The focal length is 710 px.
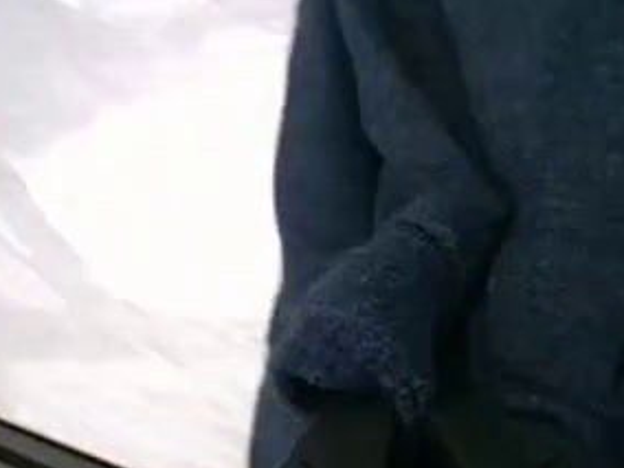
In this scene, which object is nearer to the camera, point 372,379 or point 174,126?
point 372,379

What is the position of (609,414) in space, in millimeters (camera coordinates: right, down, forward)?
(50, 31, 117)

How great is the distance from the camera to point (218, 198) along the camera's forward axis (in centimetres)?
23.6

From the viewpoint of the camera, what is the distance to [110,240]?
0.266 meters

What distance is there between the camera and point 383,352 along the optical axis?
0.308 ft

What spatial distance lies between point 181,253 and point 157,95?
2.36 inches

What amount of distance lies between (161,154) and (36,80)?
0.087 metres

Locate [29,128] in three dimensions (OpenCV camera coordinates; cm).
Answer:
(-11.9, -4.4, 30.3)

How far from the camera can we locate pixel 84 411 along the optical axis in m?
0.261

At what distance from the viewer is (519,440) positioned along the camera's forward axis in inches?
2.98

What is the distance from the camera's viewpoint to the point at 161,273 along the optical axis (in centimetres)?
24.8

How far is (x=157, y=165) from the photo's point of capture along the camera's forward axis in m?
0.256

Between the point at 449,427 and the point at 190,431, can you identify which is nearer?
the point at 449,427

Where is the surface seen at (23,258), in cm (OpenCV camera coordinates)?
(-12.0, 1.0, 29.7)

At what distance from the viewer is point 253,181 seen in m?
0.228

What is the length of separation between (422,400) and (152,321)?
6.87 inches

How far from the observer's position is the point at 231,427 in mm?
220

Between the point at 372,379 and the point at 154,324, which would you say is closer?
the point at 372,379

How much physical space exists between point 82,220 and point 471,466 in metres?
0.234

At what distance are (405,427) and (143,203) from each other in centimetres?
18.7

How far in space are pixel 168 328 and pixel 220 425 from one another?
0.133ft
